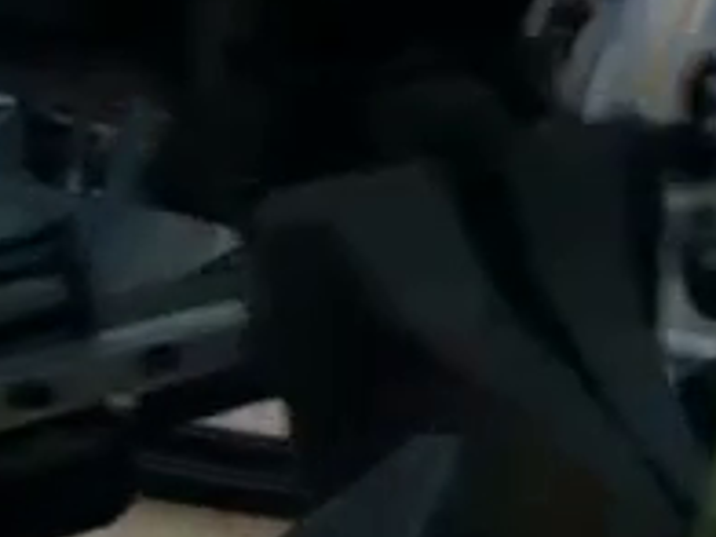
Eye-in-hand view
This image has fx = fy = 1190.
Tell me the distance from the camera to the spot at (560,443).
Answer: 14.8 cm
Tell me the distance from the camera to the spot at (440,67).
Answer: 21.1 cm
Tell me the distance from the camera to the spot at (356,294).
Answer: 17.2 cm
Tell me the distance from the camera to the spot at (23,421).
Answer: 20.3 cm
Tell me the distance from the camera to the spot at (177,527).
Answer: 72.5 cm
Tell me the distance from the camera to the spot at (421,63).
Answer: 21.0 cm
Is the separation between the spot at (579,235) and the camera under 30 cm?
Answer: yes
Estimate how far the spot at (23,421) lies from the spot at (579,235) in the physical scene.
Answer: 9.5 cm
